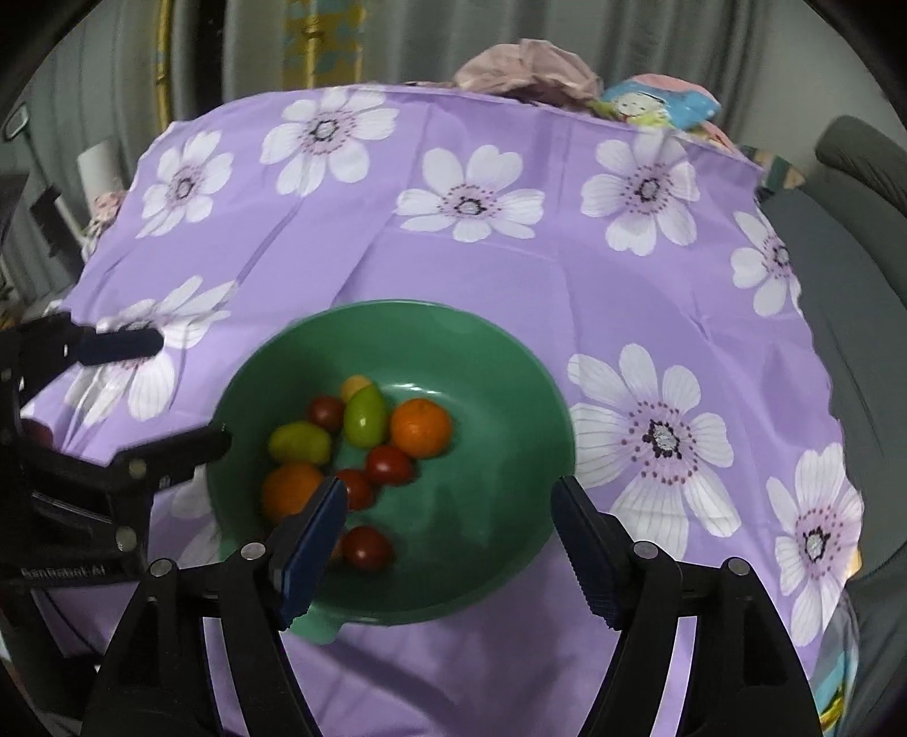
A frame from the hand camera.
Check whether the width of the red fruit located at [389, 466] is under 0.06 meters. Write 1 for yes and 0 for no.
1
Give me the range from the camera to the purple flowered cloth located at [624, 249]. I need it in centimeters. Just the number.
46.6
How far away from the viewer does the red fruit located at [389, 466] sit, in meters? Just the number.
0.199
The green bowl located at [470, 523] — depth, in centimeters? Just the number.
19.5
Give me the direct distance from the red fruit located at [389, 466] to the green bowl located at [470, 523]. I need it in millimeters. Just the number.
58
